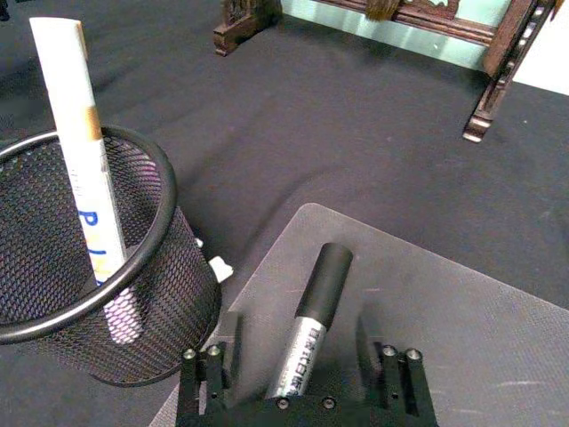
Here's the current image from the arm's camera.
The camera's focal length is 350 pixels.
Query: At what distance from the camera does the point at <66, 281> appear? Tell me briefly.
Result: Its depth is about 7.3 inches.
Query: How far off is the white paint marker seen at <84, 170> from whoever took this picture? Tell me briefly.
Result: The depth is 5.3 inches.
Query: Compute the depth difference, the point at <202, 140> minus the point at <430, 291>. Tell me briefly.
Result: The point at <202, 140> is 3.3 inches farther back.
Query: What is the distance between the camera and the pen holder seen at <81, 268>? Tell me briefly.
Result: Close to 7.7 inches.
